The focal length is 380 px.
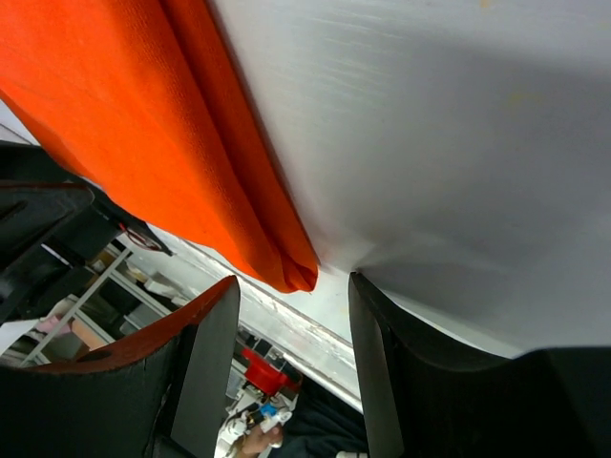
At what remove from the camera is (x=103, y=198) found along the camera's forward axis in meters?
0.400

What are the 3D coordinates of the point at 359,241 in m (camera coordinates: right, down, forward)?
(0.017, 0.003, 0.122)

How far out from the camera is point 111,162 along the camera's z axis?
0.159 m

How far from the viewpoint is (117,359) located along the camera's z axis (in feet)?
0.227

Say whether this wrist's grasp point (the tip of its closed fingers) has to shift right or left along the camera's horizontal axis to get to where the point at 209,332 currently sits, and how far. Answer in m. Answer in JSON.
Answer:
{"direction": "left", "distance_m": 0.021}

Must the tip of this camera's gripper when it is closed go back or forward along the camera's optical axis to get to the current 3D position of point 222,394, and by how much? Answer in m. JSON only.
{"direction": "back", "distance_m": 0.034}

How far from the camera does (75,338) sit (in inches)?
94.48

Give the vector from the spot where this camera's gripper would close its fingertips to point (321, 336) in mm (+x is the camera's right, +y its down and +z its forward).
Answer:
(16, 66, 157)

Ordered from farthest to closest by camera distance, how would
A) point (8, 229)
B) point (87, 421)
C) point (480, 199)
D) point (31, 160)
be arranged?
point (31, 160) > point (8, 229) > point (480, 199) > point (87, 421)

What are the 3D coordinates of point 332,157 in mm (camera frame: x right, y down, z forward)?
(6, -18, 92)

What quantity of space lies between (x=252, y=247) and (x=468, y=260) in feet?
0.233

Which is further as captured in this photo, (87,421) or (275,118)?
(275,118)

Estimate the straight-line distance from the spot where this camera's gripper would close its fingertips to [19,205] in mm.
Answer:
179

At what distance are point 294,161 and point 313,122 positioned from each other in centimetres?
2.1

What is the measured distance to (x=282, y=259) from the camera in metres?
0.149

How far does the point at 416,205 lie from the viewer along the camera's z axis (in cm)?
8.7

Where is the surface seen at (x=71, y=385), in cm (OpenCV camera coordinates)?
(-2.8, 1.8, 4.4)

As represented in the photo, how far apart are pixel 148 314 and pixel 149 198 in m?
2.342

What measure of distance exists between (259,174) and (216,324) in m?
0.046

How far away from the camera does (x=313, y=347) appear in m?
0.417

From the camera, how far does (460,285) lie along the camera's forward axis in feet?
0.347

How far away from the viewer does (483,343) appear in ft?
0.423

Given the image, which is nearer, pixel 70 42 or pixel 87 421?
pixel 87 421

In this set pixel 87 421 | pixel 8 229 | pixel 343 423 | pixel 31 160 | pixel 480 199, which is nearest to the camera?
pixel 87 421

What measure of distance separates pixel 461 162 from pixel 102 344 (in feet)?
8.625

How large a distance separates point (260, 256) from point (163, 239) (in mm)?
311

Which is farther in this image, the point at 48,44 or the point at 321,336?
the point at 321,336
